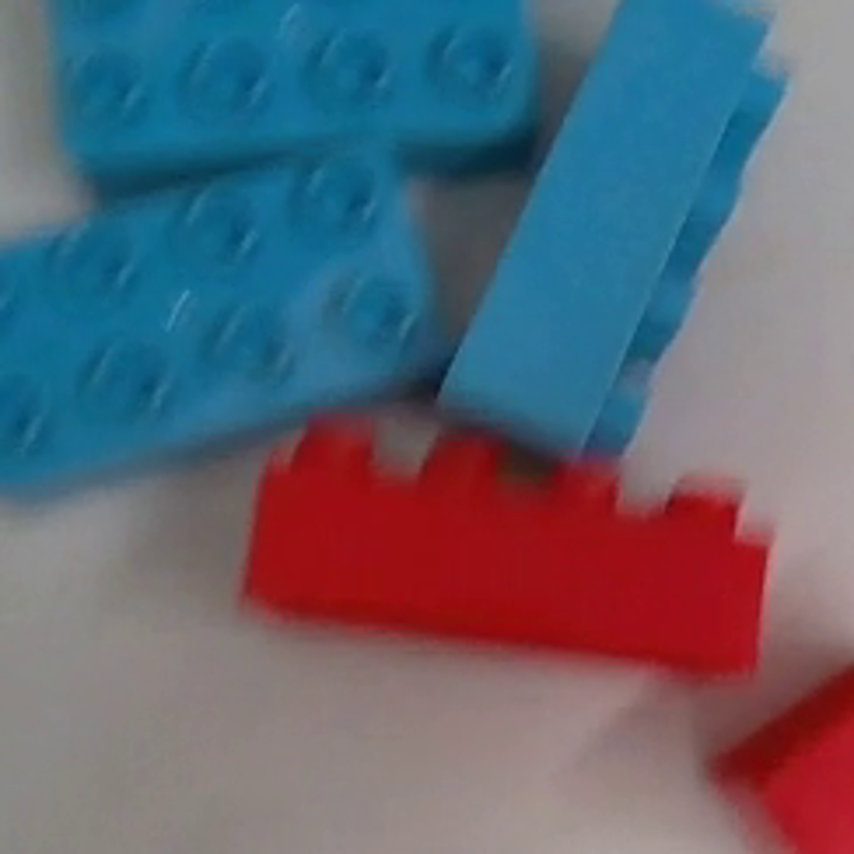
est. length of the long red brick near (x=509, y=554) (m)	0.063
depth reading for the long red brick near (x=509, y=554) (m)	0.168
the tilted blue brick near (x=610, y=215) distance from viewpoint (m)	0.173
